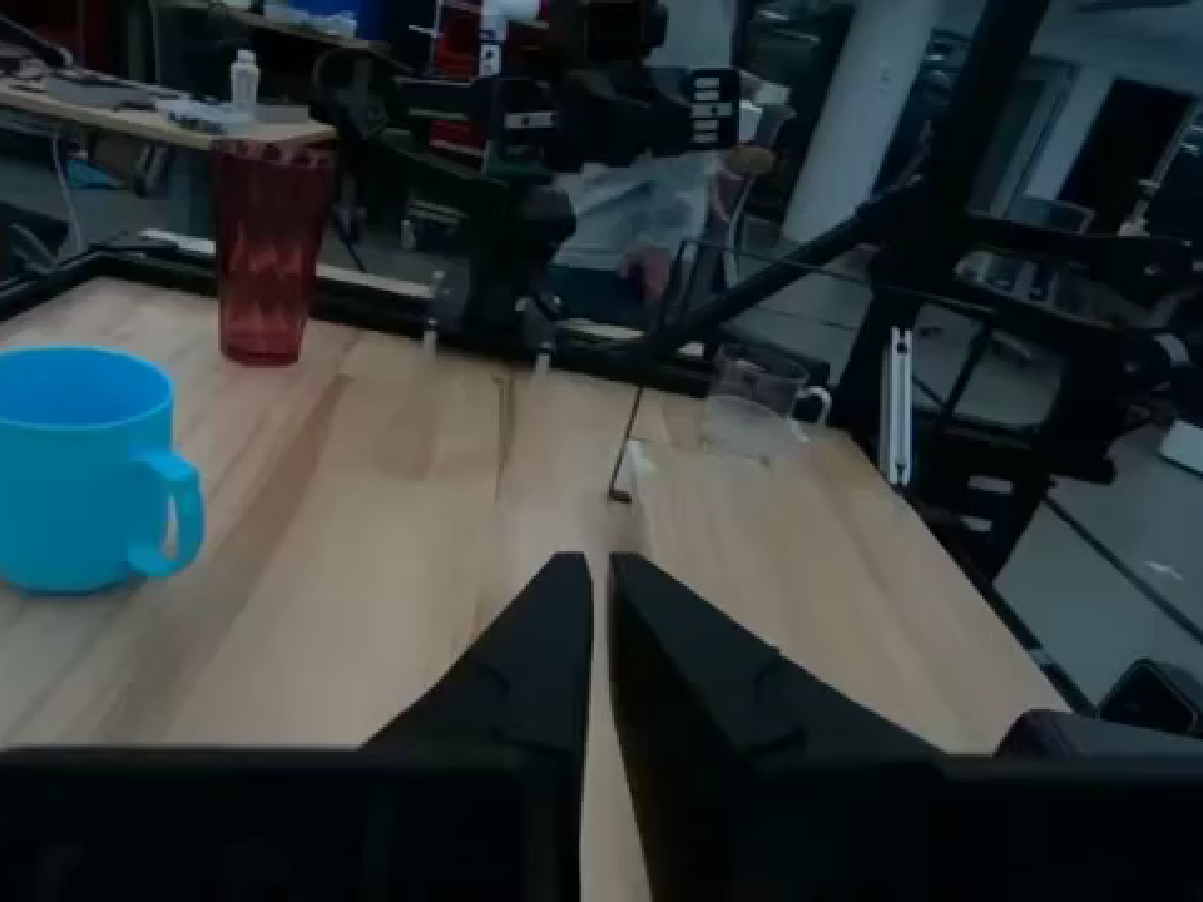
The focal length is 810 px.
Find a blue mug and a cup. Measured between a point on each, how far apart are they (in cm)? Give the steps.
Blue mug: at (73, 472), depth ≈ 33.5 cm
Cup: at (269, 184), depth ≈ 57.6 cm
Gap across the image ≈ 20.1 cm
Depth gap = 57.6 - 33.5 = 24.1 cm
Total distance = √(gap across the image² + depth gap²) = √(20.1² + 24.1²) = 31.4 cm
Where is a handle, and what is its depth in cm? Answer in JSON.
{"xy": [181, 477], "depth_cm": 34.7}
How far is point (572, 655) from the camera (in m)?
0.075
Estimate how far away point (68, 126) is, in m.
1.986
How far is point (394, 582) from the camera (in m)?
0.426
